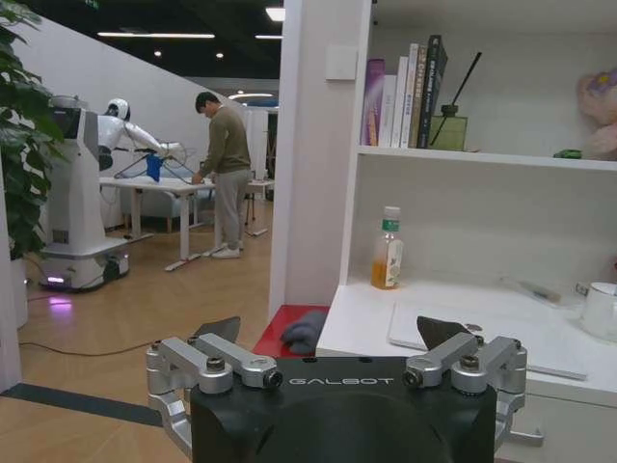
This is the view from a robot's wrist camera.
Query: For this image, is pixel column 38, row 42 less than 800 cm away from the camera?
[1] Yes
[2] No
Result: [1] Yes
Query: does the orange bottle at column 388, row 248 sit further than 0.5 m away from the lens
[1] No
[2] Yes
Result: [2] Yes
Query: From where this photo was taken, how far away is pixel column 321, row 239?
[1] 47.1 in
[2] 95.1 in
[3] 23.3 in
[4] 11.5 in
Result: [1] 47.1 in
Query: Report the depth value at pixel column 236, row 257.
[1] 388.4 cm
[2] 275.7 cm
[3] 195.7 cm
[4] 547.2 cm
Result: [1] 388.4 cm
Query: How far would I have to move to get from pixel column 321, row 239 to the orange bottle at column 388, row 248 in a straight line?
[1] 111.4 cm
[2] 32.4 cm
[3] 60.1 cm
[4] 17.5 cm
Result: [2] 32.4 cm
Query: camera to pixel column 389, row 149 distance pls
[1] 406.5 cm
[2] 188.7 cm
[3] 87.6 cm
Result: [3] 87.6 cm
